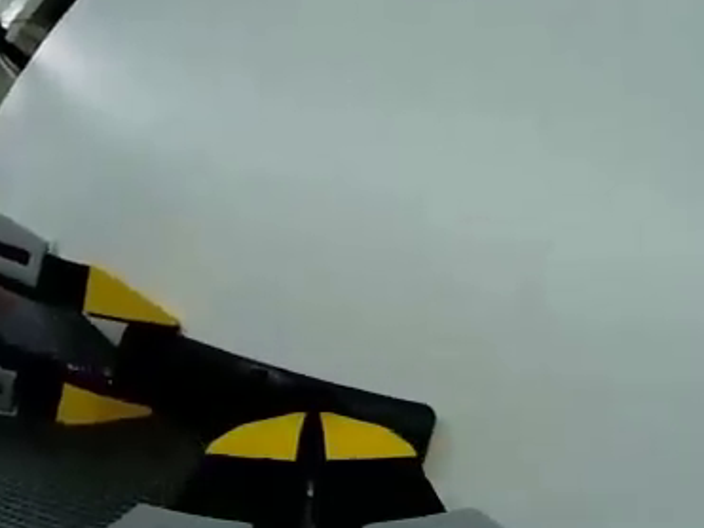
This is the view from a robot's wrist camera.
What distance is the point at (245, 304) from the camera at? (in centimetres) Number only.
17.5

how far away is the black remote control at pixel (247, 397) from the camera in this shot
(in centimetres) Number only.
14.4

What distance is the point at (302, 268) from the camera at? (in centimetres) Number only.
17.1

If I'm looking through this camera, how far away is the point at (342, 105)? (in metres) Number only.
0.191

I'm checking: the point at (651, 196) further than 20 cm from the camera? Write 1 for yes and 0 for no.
0

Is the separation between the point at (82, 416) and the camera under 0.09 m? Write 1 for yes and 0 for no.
0

